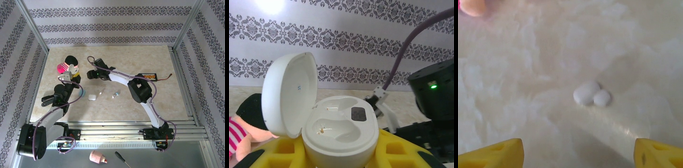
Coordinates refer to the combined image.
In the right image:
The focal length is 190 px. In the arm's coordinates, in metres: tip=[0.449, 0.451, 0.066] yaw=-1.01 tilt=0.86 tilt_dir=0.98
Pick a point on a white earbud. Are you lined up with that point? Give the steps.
White earbud: at (592, 94)
Where the gripper would land if lowered vertically: (606, 144)
Error right in the picture ≈ -0.009 m
Error up in the picture ≈ 0.038 m
Picture right, in the arm's axes = (cos(yaw), sin(yaw)) = (cos(-1.01), sin(-1.01)) = (0.532, -0.847)
Picture up, in the arm's axes = (-sin(yaw), cos(yaw)) = (0.847, 0.532)
Move = error right × picture right + error up × picture up = -0.009 × (0.532, -0.847) + 0.038 × (0.847, 0.532) = (0.027, 0.028) m
Goal = tip + move = (0.449, 0.451) + (0.027, 0.028) = (0.476, 0.479) m
Distance to move = √(0.027² + 0.028²) = 0.039 m
Lined up (within 0.02 m)? 0.039 ≥ 0.02, so no
